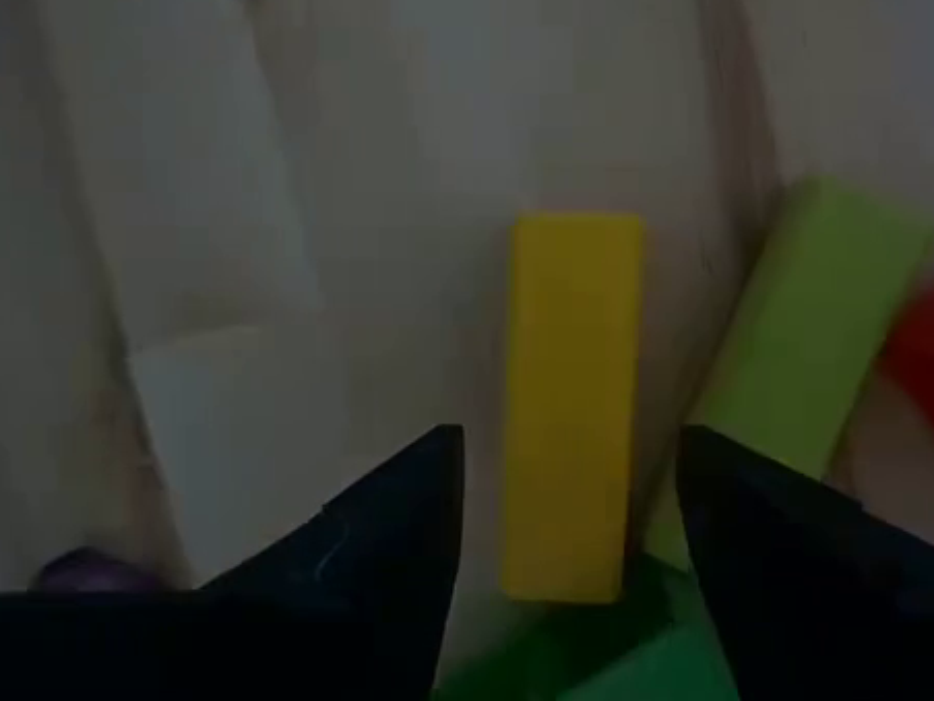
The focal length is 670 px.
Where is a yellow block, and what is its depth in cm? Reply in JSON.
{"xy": [577, 261], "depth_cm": 11.8}
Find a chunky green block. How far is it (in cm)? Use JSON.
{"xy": [848, 247], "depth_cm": 11.7}
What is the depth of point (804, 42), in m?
0.126
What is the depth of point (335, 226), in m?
0.138
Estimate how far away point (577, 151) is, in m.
0.132
